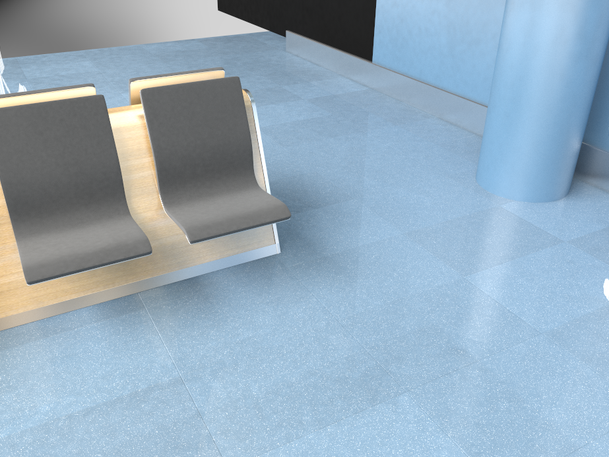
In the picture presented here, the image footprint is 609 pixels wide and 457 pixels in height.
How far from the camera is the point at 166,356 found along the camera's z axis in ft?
7.90

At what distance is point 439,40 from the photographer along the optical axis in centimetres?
489

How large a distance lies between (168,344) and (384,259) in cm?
121

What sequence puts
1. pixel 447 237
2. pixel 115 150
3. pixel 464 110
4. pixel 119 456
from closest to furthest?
pixel 119 456
pixel 115 150
pixel 447 237
pixel 464 110

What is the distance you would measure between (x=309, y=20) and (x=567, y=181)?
4.54m

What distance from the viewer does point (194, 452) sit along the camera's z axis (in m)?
1.99

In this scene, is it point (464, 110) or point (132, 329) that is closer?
point (132, 329)

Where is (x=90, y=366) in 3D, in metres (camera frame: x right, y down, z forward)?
(-0.87, 0.56, 2.35)

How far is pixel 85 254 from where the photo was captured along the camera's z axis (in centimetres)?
232

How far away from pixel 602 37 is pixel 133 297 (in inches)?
112

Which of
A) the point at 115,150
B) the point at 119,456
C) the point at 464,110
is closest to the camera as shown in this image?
the point at 119,456

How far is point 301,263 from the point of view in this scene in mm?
3040

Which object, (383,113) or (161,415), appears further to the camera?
(383,113)

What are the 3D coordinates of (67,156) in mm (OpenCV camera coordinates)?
(-1028, -311, 2514)

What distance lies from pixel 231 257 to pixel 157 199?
484 millimetres

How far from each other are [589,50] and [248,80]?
359cm

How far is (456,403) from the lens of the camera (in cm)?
221

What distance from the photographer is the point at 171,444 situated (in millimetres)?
2024

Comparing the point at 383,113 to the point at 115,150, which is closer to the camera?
the point at 115,150

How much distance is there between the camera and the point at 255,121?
2.97 m

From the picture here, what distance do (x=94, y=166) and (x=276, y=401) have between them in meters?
1.29

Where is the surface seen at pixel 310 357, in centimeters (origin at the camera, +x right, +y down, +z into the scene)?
(2, 53, 242)

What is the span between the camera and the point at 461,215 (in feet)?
11.5
